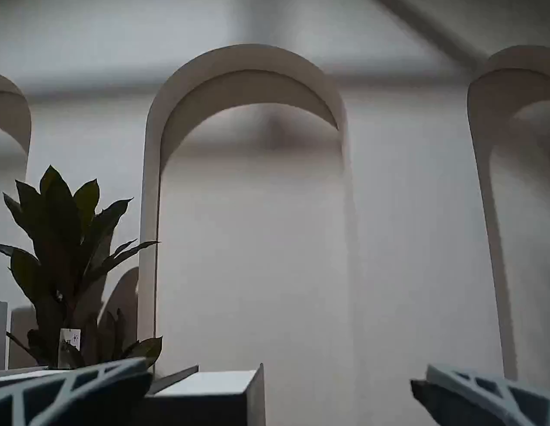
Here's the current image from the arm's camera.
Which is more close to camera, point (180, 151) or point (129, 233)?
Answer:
point (129, 233)
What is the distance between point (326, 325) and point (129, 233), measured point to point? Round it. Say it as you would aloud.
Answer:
three feet
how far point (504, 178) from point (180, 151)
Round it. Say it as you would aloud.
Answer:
five feet
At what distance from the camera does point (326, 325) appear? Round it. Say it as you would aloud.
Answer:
five feet
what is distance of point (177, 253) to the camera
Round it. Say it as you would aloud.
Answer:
six feet
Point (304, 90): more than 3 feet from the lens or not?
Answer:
yes
